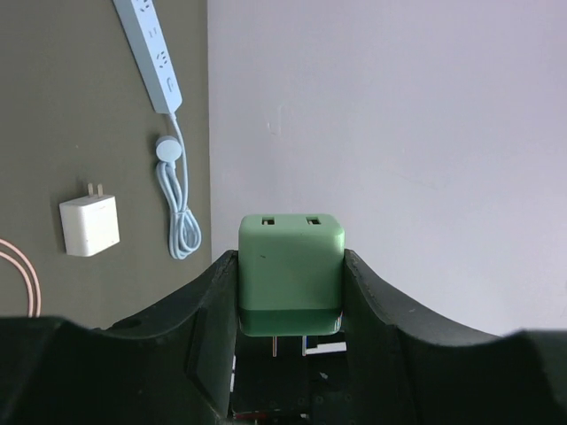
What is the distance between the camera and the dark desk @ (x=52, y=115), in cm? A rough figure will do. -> Approximately 34cm.
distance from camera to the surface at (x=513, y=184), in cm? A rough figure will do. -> Approximately 67cm.
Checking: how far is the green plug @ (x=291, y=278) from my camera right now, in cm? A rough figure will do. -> Approximately 13cm.
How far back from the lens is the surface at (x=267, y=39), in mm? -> Approximately 689mm.
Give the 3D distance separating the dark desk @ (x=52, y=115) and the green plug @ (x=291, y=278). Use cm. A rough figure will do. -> Approximately 34cm.
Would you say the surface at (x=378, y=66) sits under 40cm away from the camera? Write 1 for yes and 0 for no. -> 0
